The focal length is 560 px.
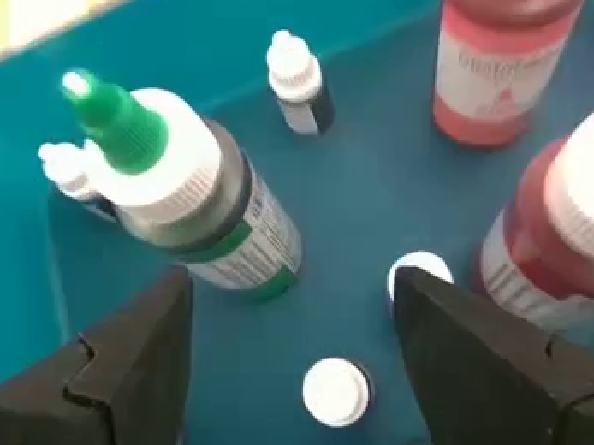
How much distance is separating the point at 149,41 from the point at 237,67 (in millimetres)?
38

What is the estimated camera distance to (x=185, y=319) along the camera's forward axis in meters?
0.093

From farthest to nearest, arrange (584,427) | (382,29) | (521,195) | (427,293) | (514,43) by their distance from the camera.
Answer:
1. (382,29)
2. (514,43)
3. (521,195)
4. (427,293)
5. (584,427)

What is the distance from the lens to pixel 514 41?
0.143 meters

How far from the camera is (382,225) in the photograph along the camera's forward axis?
0.201 meters

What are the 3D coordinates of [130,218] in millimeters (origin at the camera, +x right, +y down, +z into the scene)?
(-36, -1, 118)

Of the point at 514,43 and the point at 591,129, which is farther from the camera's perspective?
the point at 514,43

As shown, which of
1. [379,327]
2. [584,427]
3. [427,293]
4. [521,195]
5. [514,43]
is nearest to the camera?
[584,427]

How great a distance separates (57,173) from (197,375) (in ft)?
0.280

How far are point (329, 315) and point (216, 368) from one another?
0.044 meters

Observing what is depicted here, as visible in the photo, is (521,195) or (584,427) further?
(521,195)

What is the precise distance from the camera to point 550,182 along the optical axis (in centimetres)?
10.7

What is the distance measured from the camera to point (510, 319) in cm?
8.5

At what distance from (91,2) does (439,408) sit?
24.8 centimetres

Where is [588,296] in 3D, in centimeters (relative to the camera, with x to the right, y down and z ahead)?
(5.8, 1.5, 12.0)

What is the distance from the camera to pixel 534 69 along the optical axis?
156 millimetres

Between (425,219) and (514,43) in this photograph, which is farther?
(425,219)

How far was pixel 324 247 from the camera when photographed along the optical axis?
0.661 ft

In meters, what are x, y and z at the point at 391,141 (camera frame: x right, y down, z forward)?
(0.034, -0.030, 0.209)

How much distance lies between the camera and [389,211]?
20.2 centimetres

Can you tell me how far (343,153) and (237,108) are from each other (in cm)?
4.8

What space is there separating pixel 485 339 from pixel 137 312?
0.162 feet

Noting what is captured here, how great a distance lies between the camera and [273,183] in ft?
0.696
